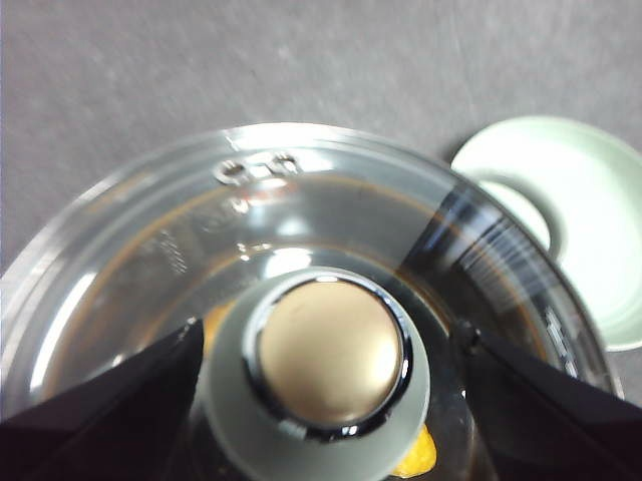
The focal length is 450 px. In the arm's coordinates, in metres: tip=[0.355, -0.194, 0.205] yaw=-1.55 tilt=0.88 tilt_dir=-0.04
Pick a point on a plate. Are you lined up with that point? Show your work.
Plate: pixel (572, 221)
Spot straight below the gripper: (328, 333)
Gap right in the image ~ 0.213 m
Gap up in the image ~ 0.156 m
Image right, in the arm's axes = (cos(yaw), sin(yaw)) = (cos(-1.55), sin(-1.55)) = (0.021, -1.000)
Image up, in the arm's axes = (-sin(yaw), cos(yaw)) = (1.000, 0.021)
Move = gap right * image right + gap up * image up = 0.213 * (0.021, -1.000) + 0.156 * (1.000, 0.021) = (0.160, -0.210) m
New position = tip + move = (0.355, -0.194) + (0.160, -0.210) = (0.515, -0.404) m
Distance to move = sqrt(0.160**2 + (-0.210)**2) = 0.264 m
Lined up (within 0.02 m)? 0.264 >= 0.02, so no
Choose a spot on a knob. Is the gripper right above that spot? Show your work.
Knob: pixel (326, 355)
Spot straight below the gripper: (328, 333)
Gap right in the image ~ -0.001 m
Gap up in the image ~ -0.009 m
Image right, in the arm's axes = (cos(yaw), sin(yaw)) = (cos(-1.55), sin(-1.55)) = (0.021, -1.000)
Image up, in the arm's axes = (-sin(yaw), cos(yaw)) = (1.000, 0.021)
Move = gap right * image right + gap up * image up = -0.001 * (0.021, -1.000) + (-0.009) * (1.000, 0.021) = (-0.009, 0.001) m
New position = tip + move = (0.355, -0.194) + (-0.009, 0.001) = (0.346, -0.193) m
Distance to move = sqrt((-0.009)**2 + 0.001**2) = 0.009 m
Lined up (within 0.02 m)? 0.009 < 0.02, so yes
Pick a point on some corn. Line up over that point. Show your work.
Corn: pixel (420, 462)
Spot straight below the gripper: (328, 333)
Gap right in the image ~ 0.051 m
Gap up in the image ~ -0.026 m
Image right, in the arm's axes = (cos(yaw), sin(yaw)) = (cos(-1.55), sin(-1.55)) = (0.021, -1.000)
Image up, in the arm's axes = (-sin(yaw), cos(yaw)) = (1.000, 0.021)
Move = gap right * image right + gap up * image up = 0.051 * (0.021, -1.000) + (-0.026) * (1.000, 0.021) = (-0.025, -0.052) m
New position = tip + move = (0.355, -0.194) + (-0.025, -0.052) = (0.330, -0.246) m
Distance to move = sqrt((-0.025)**2 + (-0.052)**2) = 0.058 m
Lined up before moving (within 0.02 m)? 0.058 >= 0.02, so no
